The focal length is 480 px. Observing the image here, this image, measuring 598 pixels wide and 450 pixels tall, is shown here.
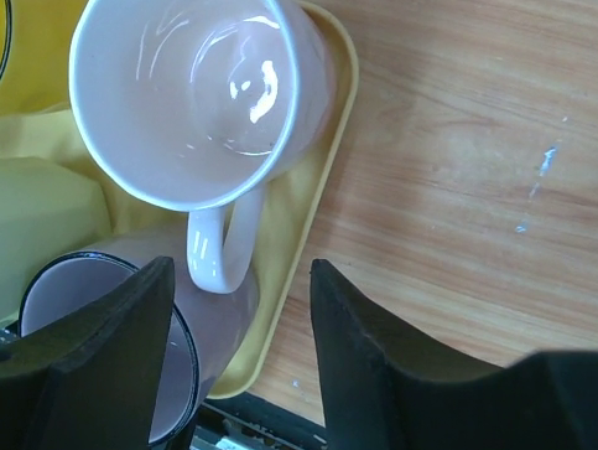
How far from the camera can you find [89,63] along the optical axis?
171mm

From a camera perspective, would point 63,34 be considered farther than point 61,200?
No

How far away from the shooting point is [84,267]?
196 mm

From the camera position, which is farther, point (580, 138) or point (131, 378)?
point (580, 138)

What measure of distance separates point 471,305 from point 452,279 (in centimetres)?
1.6

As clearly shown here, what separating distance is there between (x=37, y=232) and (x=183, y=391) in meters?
0.098

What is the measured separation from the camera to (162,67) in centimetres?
21.5

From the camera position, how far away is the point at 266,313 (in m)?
0.269

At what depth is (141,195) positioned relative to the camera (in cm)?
16.9

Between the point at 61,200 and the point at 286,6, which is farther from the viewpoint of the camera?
the point at 61,200

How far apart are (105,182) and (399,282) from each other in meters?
0.175

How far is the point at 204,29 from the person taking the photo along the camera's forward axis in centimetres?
23.0

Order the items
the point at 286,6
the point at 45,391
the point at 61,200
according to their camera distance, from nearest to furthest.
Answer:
the point at 45,391
the point at 286,6
the point at 61,200

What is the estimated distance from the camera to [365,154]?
240mm

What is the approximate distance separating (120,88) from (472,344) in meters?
0.205

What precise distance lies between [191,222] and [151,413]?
0.257 feet

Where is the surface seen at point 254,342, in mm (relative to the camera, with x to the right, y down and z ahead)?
(-26, 67, 275)

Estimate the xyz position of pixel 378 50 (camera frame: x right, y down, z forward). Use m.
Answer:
(0.037, -0.082, 0.227)

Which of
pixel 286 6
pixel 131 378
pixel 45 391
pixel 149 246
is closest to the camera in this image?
pixel 45 391

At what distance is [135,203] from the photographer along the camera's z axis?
27.5 centimetres

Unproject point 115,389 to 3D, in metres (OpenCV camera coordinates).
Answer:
(-0.034, 0.031, 0.088)

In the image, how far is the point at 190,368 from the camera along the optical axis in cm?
19.4

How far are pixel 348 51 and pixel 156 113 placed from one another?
0.094 m
